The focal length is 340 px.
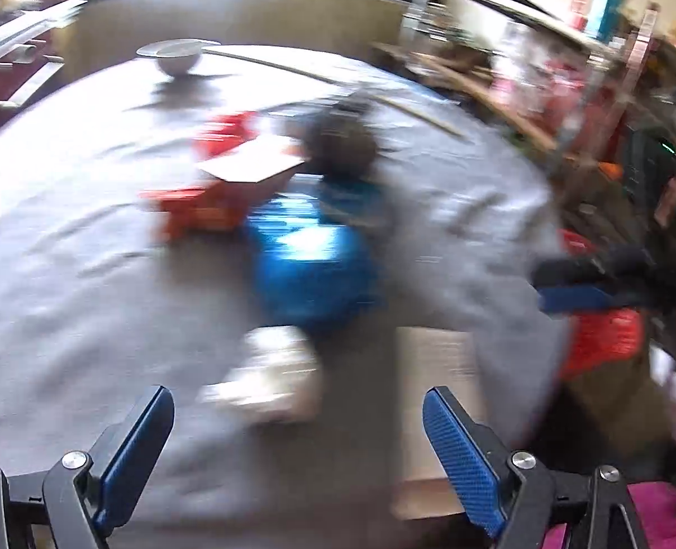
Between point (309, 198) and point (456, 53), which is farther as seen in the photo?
point (456, 53)

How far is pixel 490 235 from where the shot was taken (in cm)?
32.8

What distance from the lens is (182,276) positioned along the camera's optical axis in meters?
0.23

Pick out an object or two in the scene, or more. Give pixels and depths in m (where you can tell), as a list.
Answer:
- red mesh bag (609, 338)
- white carton (252, 167): 0.243 m
- grey cloth (45, 304): 0.184 m
- white bowl (176, 56): 0.417 m
- long thin stick (296, 71): 0.533 m
- blue plastic bag (313, 271): 0.183 m

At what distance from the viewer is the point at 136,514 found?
0.406ft

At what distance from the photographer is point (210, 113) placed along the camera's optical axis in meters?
0.39

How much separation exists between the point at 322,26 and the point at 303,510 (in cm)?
171.8

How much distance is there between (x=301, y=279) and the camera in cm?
18.2

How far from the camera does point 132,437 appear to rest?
71mm

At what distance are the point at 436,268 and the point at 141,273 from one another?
0.763ft

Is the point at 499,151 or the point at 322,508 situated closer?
the point at 322,508

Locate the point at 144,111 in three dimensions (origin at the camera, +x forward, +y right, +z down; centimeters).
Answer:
(37.6, -25.3, -22.8)

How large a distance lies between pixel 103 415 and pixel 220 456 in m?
0.07

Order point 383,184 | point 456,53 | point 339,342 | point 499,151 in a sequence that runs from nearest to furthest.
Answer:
point 339,342
point 383,184
point 499,151
point 456,53

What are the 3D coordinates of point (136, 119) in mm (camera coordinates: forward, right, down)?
(362, -255, -211)

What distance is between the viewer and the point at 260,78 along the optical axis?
490mm

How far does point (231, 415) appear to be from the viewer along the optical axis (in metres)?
0.17

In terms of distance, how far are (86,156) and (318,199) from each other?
0.30m
